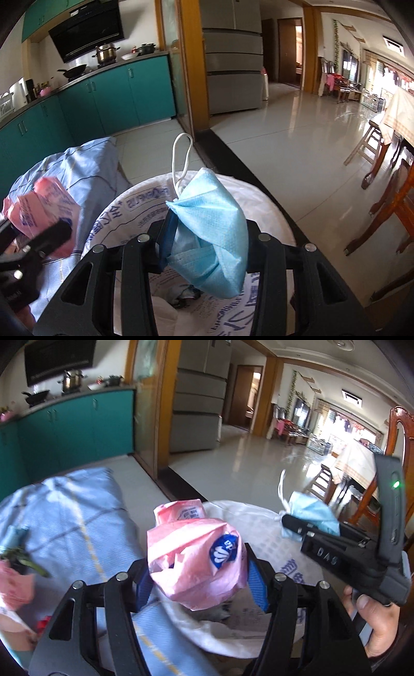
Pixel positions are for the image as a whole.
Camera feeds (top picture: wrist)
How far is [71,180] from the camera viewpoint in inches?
10.03

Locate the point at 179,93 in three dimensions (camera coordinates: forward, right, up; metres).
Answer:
(1.354, -0.245, 0.685)

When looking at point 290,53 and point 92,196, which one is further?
point 290,53

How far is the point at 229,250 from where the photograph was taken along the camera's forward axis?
0.232 feet

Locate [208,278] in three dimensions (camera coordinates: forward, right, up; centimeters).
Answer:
(7.8, 0.2, -6.6)

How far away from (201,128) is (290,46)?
4342mm

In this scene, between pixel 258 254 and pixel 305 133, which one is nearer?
pixel 258 254

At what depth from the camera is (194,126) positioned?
126.6 centimetres

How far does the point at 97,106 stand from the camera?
128.9 centimetres

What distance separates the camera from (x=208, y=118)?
4.567ft

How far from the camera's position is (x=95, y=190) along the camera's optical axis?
0.803 ft

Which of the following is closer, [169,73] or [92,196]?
[92,196]

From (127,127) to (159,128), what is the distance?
382mm

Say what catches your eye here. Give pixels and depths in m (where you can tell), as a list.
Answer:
- white bag (261, 199): 0.213 m
- grey fridge (233, 64): 1.387 m
- folded light-blue face mask (214, 227): 0.079 m
- wooden chair (393, 207)

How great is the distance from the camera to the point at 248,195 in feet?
0.744

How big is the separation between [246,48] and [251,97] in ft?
1.972

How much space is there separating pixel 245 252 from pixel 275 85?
4019mm

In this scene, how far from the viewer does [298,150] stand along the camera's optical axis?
44.66 inches
